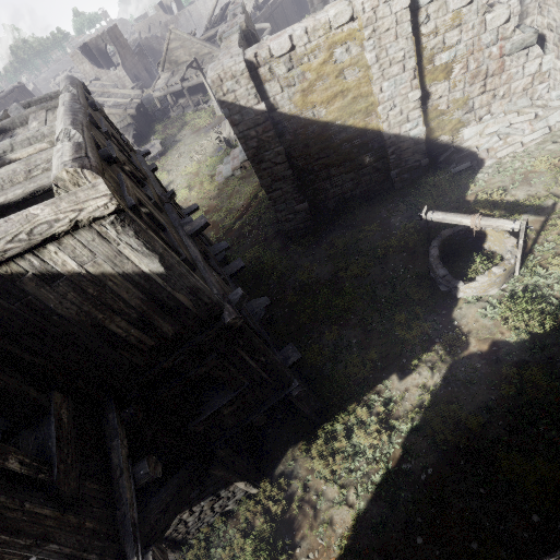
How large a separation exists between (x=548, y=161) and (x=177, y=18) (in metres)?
89.5

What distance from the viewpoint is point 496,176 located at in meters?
11.6

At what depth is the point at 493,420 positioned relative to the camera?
7361 millimetres

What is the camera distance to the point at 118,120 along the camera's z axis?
33781 mm

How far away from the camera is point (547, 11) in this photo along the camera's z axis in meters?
10.9

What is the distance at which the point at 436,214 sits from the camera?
29.6ft

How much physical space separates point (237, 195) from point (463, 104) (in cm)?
1251

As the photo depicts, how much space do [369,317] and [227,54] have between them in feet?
32.2

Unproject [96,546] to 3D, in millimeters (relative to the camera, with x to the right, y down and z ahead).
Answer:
(-1887, 2719, 3534)

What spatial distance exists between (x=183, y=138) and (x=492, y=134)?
25593mm

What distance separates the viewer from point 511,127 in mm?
12019

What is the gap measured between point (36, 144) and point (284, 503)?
951 centimetres

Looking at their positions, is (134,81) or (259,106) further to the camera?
(134,81)

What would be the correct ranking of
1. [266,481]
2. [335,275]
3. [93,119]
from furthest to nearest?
[335,275]
[266,481]
[93,119]

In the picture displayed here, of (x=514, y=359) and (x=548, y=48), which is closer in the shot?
(x=514, y=359)

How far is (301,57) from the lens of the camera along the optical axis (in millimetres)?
10596

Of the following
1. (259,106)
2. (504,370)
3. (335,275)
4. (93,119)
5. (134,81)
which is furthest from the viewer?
(134,81)

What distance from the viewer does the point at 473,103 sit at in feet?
39.9

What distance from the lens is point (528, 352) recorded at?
783 centimetres

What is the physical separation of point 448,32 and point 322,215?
7.25 meters

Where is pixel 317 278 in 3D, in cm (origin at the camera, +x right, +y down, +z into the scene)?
(138, -7, 1356)

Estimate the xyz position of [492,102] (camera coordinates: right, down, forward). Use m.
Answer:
(7.17, -6.06, 12.20)

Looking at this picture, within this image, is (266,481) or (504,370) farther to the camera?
(266,481)
